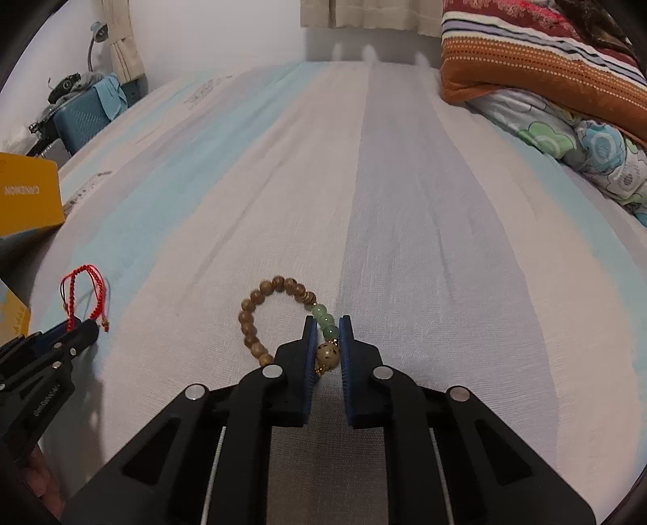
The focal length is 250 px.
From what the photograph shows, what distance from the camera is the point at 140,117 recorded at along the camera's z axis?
55.1cm

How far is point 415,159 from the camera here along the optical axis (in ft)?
0.889

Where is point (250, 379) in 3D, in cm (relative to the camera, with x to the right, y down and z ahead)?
(-2.5, 3.6, 6.9)

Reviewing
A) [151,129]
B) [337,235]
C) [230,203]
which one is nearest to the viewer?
[337,235]

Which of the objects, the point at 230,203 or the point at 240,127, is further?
the point at 240,127

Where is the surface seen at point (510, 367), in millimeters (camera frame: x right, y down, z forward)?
(109, 63, 113)

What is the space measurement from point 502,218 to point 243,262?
0.238m

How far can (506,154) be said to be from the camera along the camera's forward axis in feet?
1.053

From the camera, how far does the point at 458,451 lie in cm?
4.3

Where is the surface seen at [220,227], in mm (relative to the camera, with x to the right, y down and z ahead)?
(-92, -30, 192)

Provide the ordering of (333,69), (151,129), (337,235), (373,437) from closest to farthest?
(373,437) < (337,235) < (151,129) < (333,69)

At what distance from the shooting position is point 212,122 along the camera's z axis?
0.397 meters

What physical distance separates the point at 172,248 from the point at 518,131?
67.6cm

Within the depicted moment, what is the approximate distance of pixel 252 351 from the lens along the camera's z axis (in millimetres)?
122

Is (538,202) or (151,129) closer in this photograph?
(538,202)

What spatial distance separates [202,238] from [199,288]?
2.06 inches

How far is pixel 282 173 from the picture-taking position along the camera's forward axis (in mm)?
247

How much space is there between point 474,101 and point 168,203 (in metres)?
0.657

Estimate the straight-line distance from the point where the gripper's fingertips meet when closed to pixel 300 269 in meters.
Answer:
0.050

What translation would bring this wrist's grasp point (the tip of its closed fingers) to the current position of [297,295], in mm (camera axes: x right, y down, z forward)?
(-21, -18, 15)

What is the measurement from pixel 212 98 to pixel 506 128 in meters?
0.777

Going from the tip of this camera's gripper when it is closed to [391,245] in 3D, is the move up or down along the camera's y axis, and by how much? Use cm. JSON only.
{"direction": "up", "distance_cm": 5.0}

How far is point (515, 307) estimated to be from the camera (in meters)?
0.138

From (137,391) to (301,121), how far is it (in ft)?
1.344

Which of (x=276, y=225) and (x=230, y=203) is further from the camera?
(x=230, y=203)

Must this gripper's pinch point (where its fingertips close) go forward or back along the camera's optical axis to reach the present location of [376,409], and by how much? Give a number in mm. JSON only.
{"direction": "back", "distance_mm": 67}

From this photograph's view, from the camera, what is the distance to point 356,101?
0.431 metres
